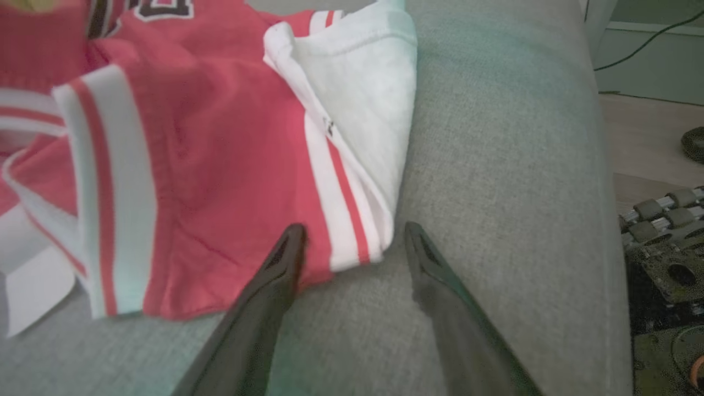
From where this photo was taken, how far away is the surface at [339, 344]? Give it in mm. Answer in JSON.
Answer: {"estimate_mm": 77}
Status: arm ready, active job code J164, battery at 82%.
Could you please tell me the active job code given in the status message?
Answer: The active job code is J164.
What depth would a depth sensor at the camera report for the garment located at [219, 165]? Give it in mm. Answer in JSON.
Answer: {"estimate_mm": 93}
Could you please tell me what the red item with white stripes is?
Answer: A sporty piece of clothing
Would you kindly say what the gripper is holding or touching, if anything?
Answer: The gripper's fingers are open on either side of a striped fabric edge, and it doesn't appear to be holding anything firmly.
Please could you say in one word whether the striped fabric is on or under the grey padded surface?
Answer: On
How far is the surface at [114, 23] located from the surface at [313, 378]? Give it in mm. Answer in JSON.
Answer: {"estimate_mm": 156}
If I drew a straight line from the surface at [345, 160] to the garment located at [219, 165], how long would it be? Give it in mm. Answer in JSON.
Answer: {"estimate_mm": 44}
